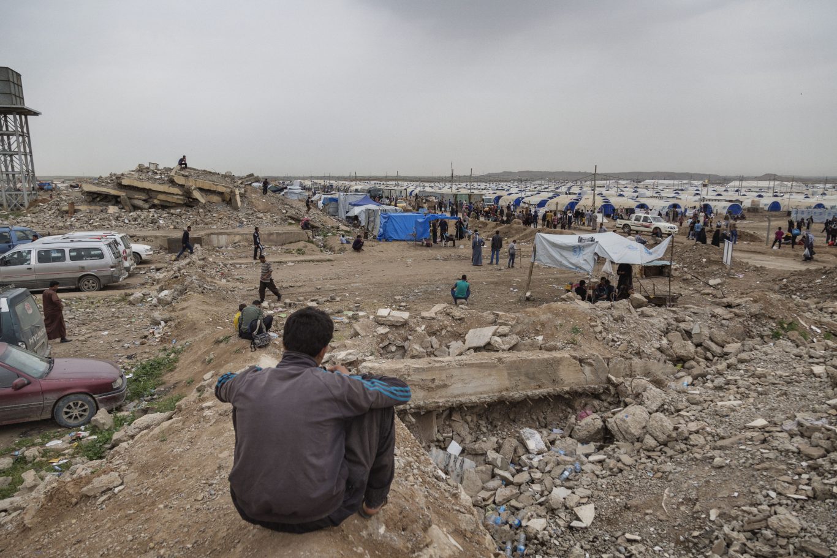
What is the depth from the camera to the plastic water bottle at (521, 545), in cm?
503.9
